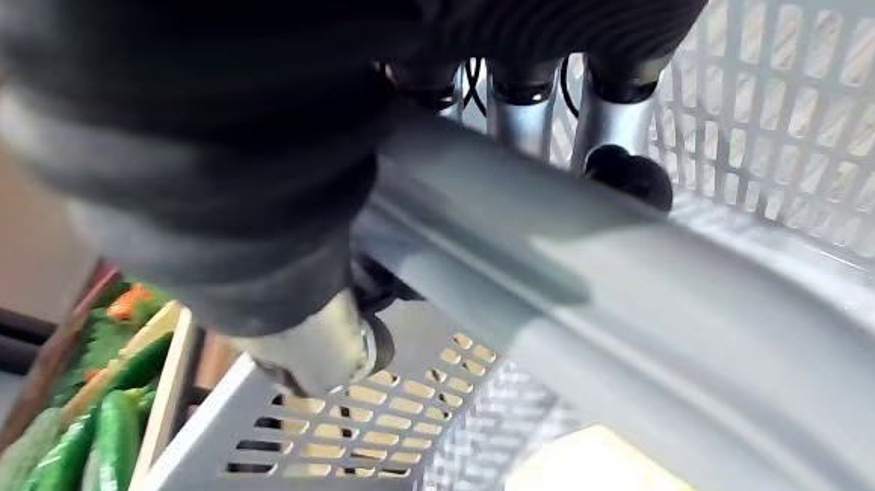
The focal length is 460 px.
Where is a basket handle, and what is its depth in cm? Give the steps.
Pixel: (597, 281)
Edge pixels: (617, 431), (718, 247)
Span in the image = √((718 - 617)² + (431 - 247)²) = 210 px
Physical span ≈ 3.3 cm
Depth = focal length × physical span / span in the image = 460 × 3.3 / 210 = 7.2 cm
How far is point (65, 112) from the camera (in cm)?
4.6
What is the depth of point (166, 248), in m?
0.060
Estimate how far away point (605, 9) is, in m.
0.073
